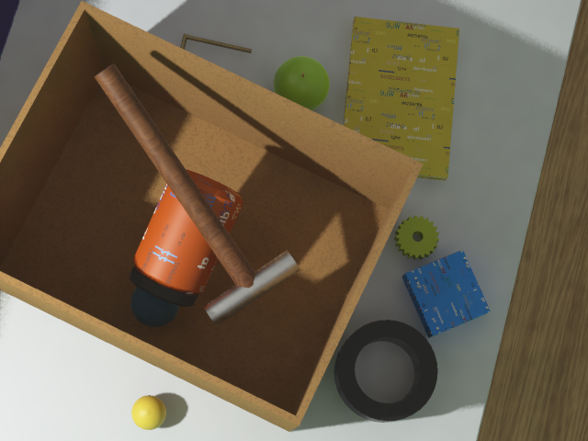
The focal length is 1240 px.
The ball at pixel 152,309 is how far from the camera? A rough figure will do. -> 5 ft
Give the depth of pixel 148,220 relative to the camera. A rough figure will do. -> 5 ft
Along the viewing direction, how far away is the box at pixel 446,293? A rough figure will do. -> 5 ft
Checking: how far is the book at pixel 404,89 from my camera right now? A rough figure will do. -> 5 ft
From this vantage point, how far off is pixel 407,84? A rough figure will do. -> 5 ft
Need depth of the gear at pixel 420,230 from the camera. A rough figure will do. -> 5 ft
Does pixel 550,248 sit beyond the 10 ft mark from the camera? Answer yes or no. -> No
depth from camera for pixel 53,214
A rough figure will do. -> 5 ft
